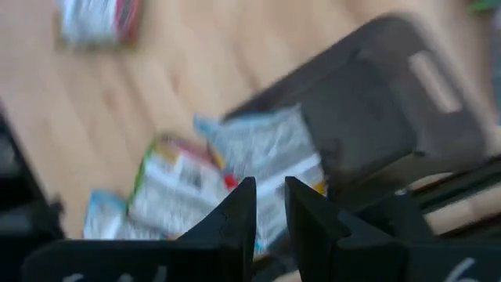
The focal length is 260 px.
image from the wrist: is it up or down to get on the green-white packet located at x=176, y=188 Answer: Down.
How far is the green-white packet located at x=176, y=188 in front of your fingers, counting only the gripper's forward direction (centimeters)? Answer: Roughly 14.3 cm.
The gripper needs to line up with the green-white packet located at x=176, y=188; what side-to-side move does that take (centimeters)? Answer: Left by 8.9 cm.
